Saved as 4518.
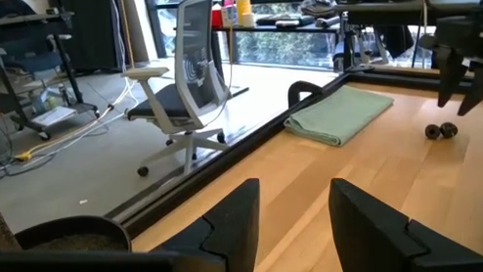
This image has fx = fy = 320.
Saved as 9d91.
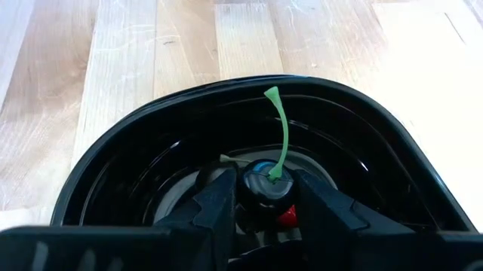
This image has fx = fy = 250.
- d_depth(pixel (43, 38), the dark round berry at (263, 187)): 0.07 m.
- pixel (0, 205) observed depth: 0.13 m.
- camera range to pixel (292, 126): 0.14 m.
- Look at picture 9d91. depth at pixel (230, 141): 0.14 m.
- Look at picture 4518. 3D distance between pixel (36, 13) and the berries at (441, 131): 3.63 m.
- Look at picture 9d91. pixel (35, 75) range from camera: 0.16 m.
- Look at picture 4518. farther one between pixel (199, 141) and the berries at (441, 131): Pixel (199, 141).
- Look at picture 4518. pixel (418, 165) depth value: 0.43 m.
